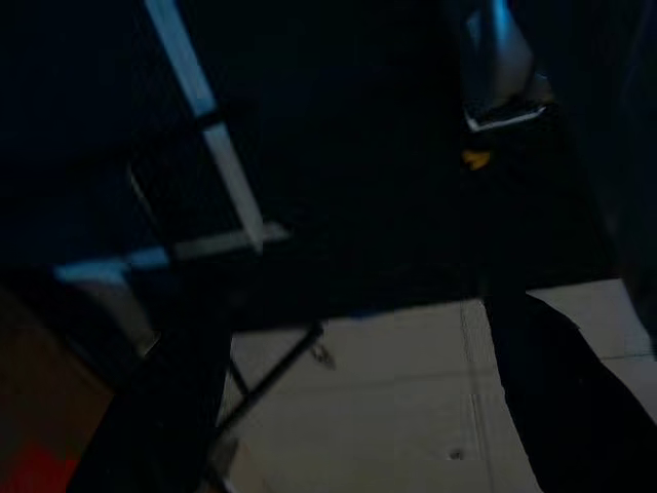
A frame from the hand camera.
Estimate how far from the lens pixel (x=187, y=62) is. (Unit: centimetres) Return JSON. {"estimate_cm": 59.4}
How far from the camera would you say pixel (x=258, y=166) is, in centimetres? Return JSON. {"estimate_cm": 67.1}
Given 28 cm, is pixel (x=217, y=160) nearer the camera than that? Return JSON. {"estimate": false}
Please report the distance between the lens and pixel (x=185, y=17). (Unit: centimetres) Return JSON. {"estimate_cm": 56.4}
